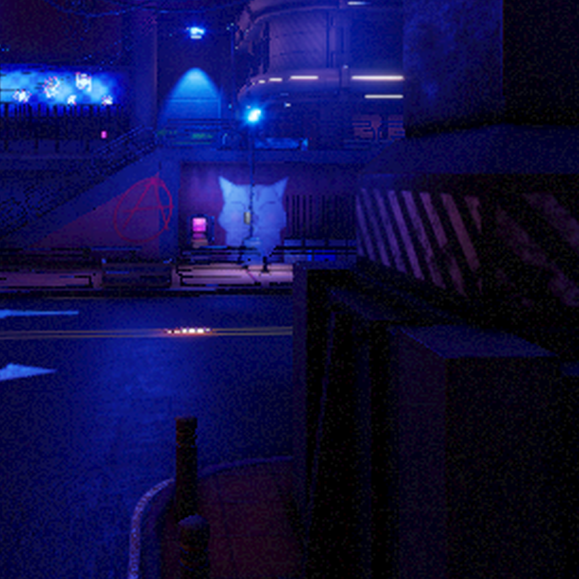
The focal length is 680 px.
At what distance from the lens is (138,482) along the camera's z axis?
897cm

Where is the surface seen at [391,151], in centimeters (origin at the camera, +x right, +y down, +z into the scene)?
(96, -137, 653)

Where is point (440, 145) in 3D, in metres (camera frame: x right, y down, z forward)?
(1.19, -1.19, 5.48)

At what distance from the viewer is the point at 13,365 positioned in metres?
13.6

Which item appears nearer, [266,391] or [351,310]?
[351,310]

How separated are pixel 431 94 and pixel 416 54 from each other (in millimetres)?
540

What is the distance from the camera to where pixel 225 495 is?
833 cm

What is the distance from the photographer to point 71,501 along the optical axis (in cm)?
841

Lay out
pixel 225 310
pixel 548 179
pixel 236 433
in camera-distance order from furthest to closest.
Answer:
pixel 225 310 > pixel 236 433 > pixel 548 179

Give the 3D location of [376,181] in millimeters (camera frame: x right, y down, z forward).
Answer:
(785, -1044, 6322)

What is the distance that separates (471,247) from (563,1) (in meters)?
1.94

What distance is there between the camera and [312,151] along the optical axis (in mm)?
27907

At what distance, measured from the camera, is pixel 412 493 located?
439cm

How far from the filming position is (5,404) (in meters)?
11.5

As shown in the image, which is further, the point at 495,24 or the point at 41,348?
the point at 41,348

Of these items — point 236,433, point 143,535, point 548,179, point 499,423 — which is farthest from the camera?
point 236,433

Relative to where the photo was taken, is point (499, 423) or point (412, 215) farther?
point (412, 215)

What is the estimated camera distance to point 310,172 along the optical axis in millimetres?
28345

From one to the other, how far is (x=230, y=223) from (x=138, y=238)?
380 centimetres

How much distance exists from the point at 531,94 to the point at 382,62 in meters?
31.1

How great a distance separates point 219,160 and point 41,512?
2063cm

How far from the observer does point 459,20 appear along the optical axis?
17.5ft

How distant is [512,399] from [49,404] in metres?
9.36
